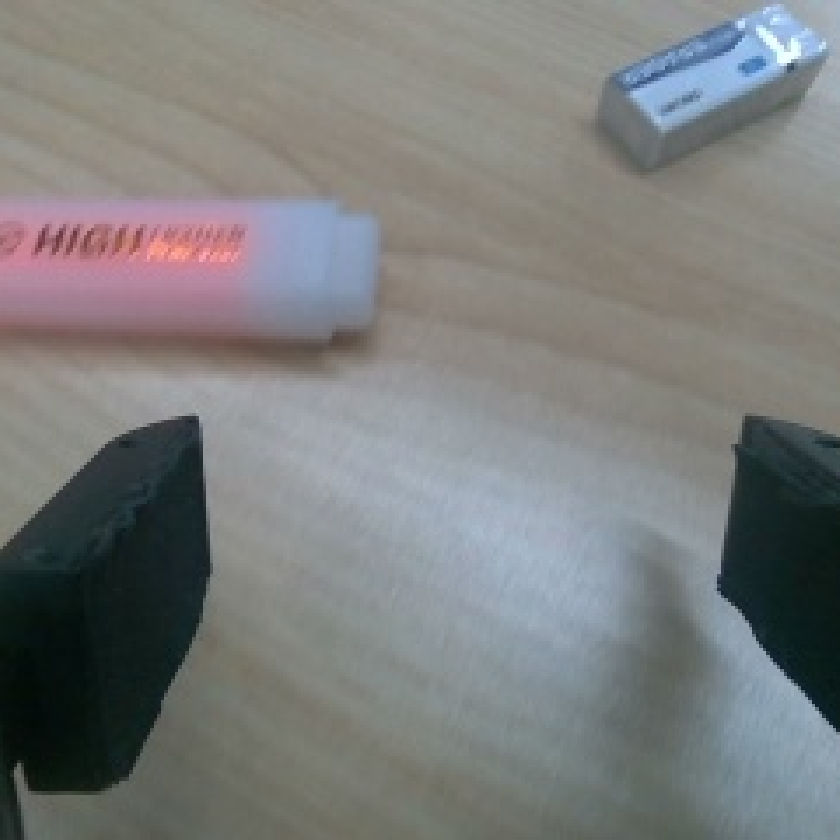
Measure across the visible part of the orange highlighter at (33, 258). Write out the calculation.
True span ≈ 2.3 cm
Edges: (32, 328), (35, 202)
Span in the image = √((35 − 32)² + (328 − 202)²) = 126 px
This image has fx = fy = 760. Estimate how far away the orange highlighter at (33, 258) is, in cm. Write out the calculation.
Distance from the camera = focal length × true span ÷ span in the image = 760 × 2.3 ÷ 126 = 13.9 cm
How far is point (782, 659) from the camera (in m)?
0.083
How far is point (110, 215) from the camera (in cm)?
13.2
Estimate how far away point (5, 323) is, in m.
0.135
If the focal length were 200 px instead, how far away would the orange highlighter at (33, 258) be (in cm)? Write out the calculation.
Distance from the camera = focal length × true span ÷ span in the image = 200 × 2.3 ÷ 126 = 3.7 cm
